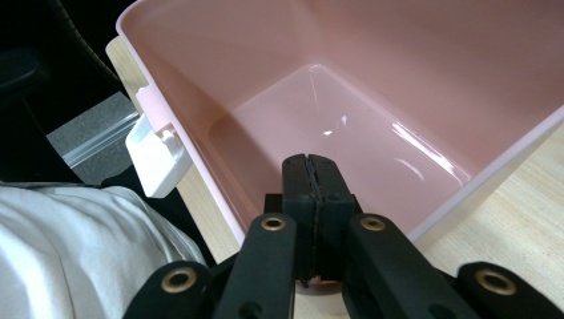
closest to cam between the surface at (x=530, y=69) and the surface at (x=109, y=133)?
surface at (x=530, y=69)

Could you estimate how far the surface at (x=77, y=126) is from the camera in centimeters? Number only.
124.9

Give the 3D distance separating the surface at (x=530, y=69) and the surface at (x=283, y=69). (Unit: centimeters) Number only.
20.2

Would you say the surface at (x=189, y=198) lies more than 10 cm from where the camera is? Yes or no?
Yes.

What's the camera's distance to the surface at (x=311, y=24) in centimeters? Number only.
26.6

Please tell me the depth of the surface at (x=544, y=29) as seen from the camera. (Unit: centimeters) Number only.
12.5

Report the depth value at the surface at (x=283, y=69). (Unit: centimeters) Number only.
29.5

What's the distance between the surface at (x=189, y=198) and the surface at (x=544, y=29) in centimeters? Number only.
24.9

